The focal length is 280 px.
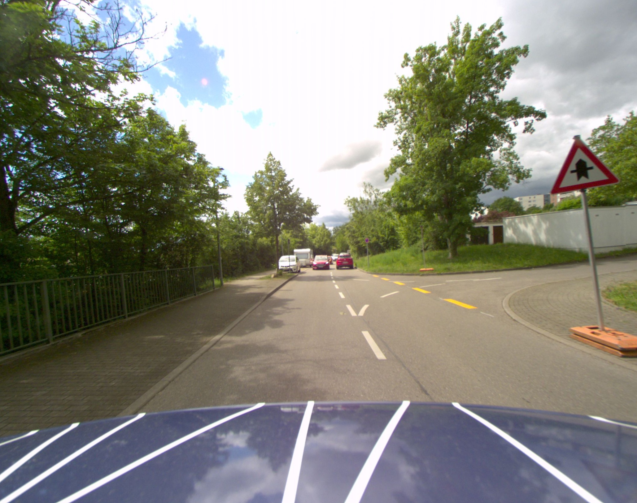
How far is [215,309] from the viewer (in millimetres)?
8776

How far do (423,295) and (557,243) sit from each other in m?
16.1

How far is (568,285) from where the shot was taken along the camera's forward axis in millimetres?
9837

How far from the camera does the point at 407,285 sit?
516 inches

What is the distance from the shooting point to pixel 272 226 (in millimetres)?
18465

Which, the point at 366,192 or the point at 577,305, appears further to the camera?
the point at 366,192

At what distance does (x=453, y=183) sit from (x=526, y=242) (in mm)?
8742

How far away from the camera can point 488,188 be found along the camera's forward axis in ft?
60.9

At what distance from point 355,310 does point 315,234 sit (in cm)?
7025

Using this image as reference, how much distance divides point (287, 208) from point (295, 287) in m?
6.74

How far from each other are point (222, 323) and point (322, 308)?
299cm

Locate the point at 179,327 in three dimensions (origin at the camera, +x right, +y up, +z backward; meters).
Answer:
(-3.37, -1.83, -6.65)

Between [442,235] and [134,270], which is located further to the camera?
[442,235]

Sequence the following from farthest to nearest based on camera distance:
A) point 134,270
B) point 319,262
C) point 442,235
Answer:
point 319,262
point 442,235
point 134,270

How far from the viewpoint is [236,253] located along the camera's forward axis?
23.6 meters

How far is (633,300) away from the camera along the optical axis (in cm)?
660

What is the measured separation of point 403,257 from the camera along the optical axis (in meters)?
25.1

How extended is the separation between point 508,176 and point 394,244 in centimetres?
2312

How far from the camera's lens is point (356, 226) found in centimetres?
4353

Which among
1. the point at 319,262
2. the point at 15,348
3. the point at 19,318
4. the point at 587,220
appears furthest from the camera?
the point at 319,262

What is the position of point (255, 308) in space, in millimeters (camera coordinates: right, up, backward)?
(-2042, -1827, -8854)

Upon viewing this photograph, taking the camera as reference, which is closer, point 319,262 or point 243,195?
point 243,195

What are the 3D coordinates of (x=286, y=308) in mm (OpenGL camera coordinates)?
(-1051, -1838, -8941)
